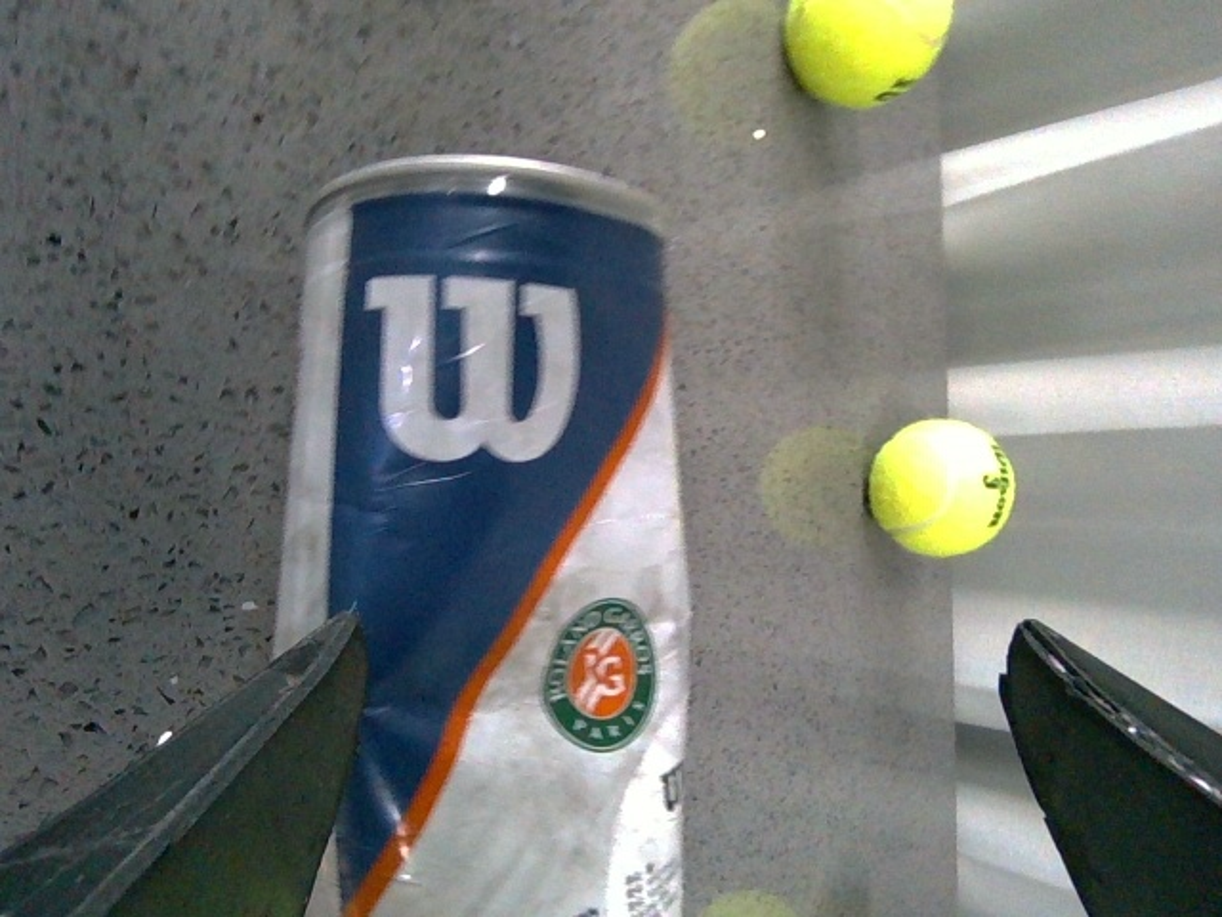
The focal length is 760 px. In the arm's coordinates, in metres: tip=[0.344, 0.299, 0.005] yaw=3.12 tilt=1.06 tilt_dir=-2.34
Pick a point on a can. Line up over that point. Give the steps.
Can: at (485, 459)
Where the gripper would land: (489, 628)
Offset right in the picture ≈ -0.005 m
Offset up in the picture ≈ 0.026 m
Picture right, in the arm's axes = (cos(yaw), sin(yaw)) = (cos(3.12), sin(3.12)) = (-1.000, 0.022)
Picture up, in the arm's axes = (-sin(yaw), cos(yaw)) = (-0.022, -1.000)
Move = offset right × picture right + offset up × picture up = -0.005 × (-1.000, 0.022) + 0.026 × (-0.022, -1.000) = (0.004, -0.026) m
Goal = tip + move = (0.344, 0.299) + (0.004, -0.026) = (0.348, 0.273) m
Length of the move = √(0.004² + (-0.026)²) = 0.026 m
Already lined up (within 0.02 m)? 0.026 ≥ 0.02, so no
